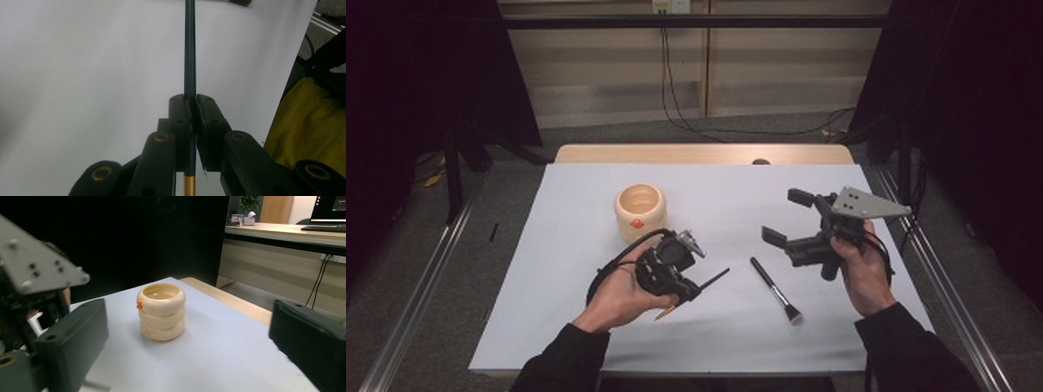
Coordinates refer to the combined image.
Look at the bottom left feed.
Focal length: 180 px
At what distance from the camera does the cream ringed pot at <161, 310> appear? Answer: about 335 millimeters
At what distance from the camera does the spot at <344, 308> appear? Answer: about 1138 millimeters
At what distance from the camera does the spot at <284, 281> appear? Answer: about 1352 millimeters
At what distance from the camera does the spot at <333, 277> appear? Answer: about 1123 millimeters
